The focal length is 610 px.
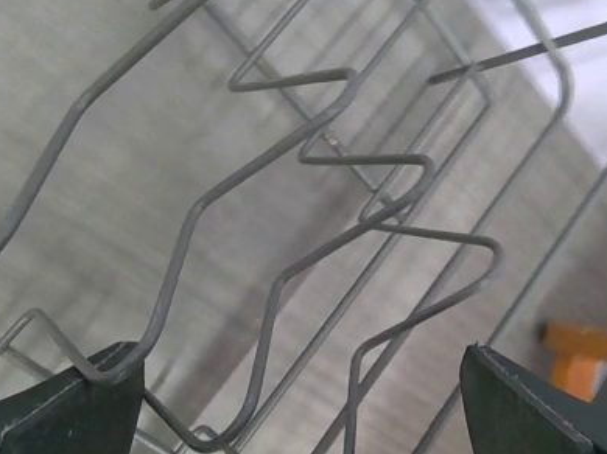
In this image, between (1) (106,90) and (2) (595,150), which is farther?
(2) (595,150)

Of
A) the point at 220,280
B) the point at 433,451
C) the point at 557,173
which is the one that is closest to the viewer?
the point at 220,280

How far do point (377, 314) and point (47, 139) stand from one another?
13.4 cm

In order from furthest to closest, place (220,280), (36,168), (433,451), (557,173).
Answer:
(557,173) > (433,451) > (220,280) > (36,168)

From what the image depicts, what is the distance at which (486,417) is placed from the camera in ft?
0.41

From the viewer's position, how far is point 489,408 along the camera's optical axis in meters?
0.12

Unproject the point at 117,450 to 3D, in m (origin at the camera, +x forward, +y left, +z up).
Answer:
(0.128, 0.040, -0.048)

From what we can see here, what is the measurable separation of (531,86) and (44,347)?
22.3 cm

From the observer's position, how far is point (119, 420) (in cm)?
12.9

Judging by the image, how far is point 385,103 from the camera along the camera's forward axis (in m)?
0.24

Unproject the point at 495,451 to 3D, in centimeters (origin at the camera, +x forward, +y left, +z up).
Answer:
(11.8, -3.9, -4.5)

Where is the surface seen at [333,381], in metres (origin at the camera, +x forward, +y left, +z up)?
(0.232, -0.012, -0.060)

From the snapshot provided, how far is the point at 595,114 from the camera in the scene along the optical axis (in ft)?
0.89

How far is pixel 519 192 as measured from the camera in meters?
0.27

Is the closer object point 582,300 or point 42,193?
point 42,193

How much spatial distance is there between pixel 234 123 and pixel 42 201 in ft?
0.22

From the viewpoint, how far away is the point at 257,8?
0.21 m

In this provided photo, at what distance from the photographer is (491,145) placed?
263mm

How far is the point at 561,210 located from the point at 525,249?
0.03 m

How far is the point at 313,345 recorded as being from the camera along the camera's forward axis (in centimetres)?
22.7

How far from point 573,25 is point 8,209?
21.0cm

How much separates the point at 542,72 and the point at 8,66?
20.8 centimetres

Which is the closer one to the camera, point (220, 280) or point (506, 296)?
point (220, 280)
